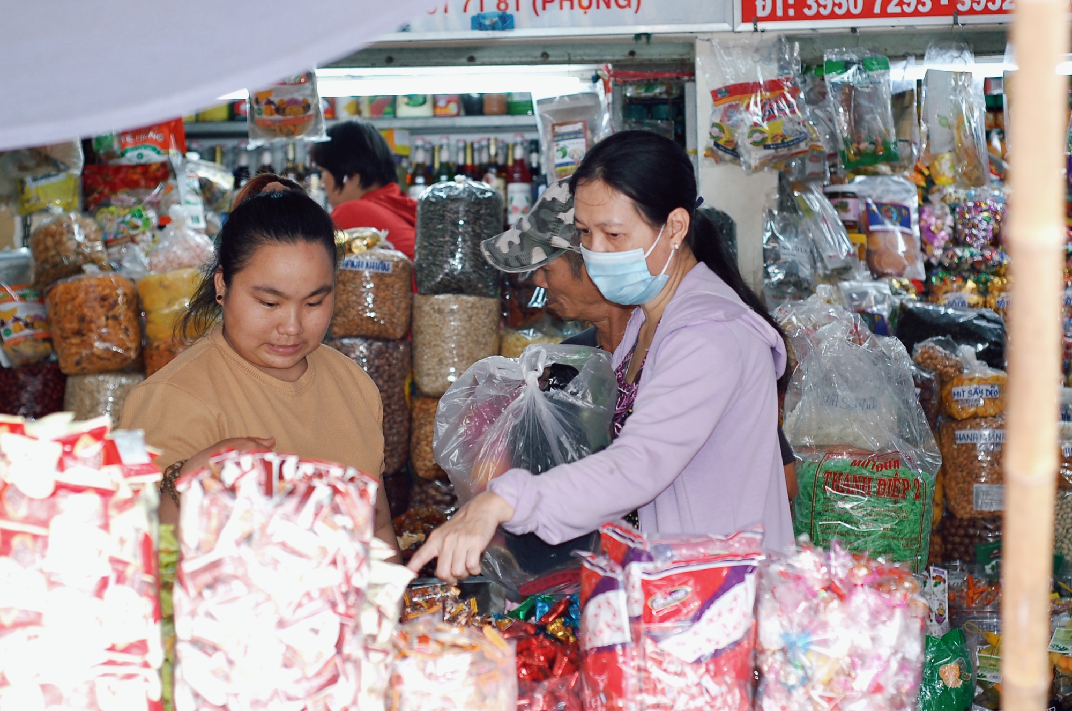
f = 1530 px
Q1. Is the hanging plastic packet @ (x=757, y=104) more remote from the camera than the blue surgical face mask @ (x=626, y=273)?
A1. yes

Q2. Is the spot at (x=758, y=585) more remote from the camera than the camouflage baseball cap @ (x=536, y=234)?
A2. no

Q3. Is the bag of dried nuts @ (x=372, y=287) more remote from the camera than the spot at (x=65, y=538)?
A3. yes

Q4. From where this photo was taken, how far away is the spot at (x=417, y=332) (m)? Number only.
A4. 2.870

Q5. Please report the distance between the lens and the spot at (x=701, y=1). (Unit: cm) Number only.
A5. 307.2

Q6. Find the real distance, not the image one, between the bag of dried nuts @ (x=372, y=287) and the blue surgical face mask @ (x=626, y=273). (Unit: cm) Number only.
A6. 86.1

